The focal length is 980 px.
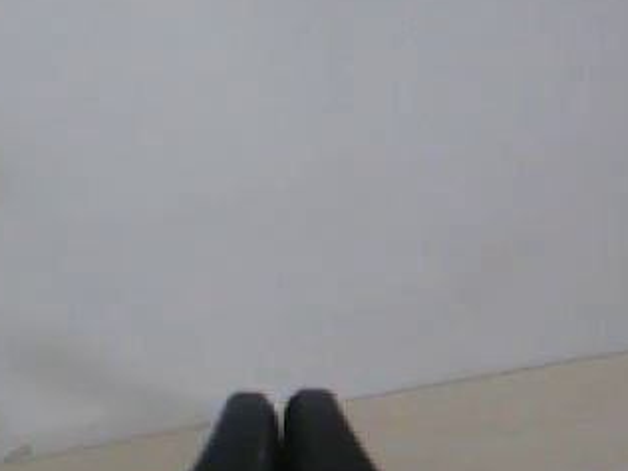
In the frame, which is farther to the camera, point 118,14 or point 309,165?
point 309,165

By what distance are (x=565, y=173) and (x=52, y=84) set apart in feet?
1.10

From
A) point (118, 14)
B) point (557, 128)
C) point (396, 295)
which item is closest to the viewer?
point (118, 14)

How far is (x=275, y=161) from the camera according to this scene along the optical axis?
0.64m

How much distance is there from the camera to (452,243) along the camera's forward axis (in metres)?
0.67

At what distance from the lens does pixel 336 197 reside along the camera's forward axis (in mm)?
650

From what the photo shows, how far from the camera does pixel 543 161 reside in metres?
0.65

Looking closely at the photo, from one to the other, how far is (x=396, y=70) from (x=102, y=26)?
7.28 inches

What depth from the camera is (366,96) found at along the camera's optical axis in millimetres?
622

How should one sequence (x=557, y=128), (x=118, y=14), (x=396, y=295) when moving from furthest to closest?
1. (x=396, y=295)
2. (x=557, y=128)
3. (x=118, y=14)

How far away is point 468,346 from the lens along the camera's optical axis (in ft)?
2.31

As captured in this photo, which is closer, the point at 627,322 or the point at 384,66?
the point at 384,66

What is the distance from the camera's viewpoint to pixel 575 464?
61.4 centimetres

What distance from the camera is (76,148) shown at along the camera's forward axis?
62.5 cm

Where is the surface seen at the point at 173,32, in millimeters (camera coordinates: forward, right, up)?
(597, -86, 125)

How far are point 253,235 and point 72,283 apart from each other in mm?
128

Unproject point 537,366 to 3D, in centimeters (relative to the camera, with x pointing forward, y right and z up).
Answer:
(71.5, 15.9, -9.3)

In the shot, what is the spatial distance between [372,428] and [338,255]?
0.12 m

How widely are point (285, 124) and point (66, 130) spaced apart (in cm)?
14.0

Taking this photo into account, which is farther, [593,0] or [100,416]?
[100,416]

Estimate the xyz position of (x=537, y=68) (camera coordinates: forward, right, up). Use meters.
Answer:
(0.621, 0.141, 0.105)

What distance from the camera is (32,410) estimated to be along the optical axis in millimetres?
707

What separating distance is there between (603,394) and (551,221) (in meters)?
0.12
